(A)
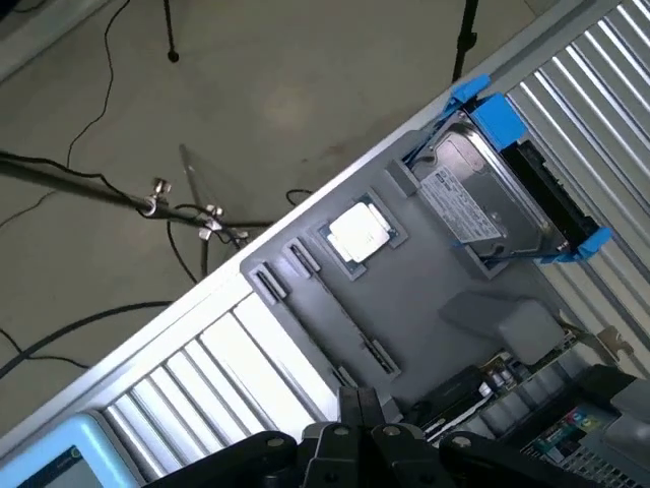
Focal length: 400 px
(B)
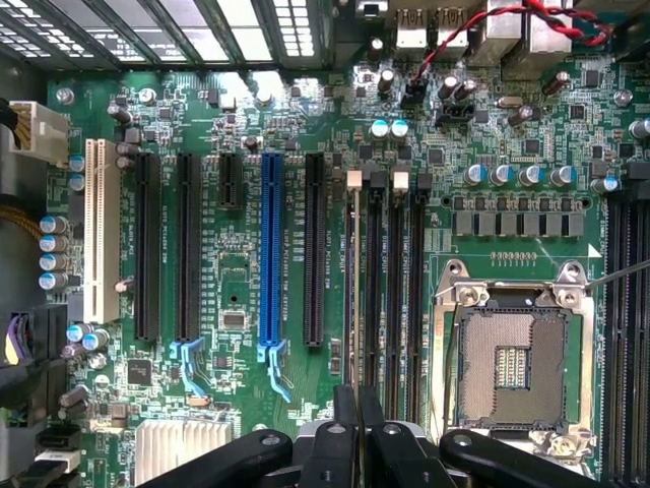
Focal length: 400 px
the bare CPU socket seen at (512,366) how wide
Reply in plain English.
It measures about 50 mm.
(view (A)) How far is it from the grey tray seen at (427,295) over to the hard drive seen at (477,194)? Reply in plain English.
~130 mm
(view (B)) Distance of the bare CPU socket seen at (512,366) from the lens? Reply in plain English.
191 mm.
